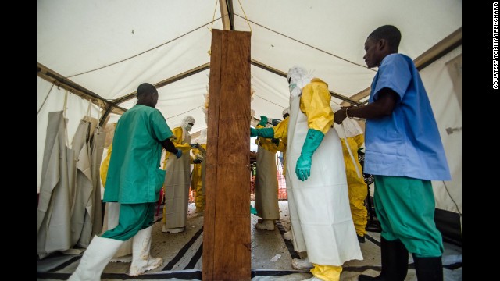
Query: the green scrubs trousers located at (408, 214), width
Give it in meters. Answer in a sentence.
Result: The green scrubs trousers located at (408, 214) measures 0.39 meters across.
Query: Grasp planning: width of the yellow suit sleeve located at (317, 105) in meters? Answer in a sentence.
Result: The physical width of the yellow suit sleeve located at (317, 105) comes out to 0.23 meters.
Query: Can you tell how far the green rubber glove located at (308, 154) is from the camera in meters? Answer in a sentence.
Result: The camera is separated from the green rubber glove located at (308, 154) by 1.71 meters.
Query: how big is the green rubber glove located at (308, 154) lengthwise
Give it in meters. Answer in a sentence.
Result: End to end, the green rubber glove located at (308, 154) spans about 0.38 meters.
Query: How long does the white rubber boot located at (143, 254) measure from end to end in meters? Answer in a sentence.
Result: Along its longest axis, the white rubber boot located at (143, 254) measures 0.39 meters.
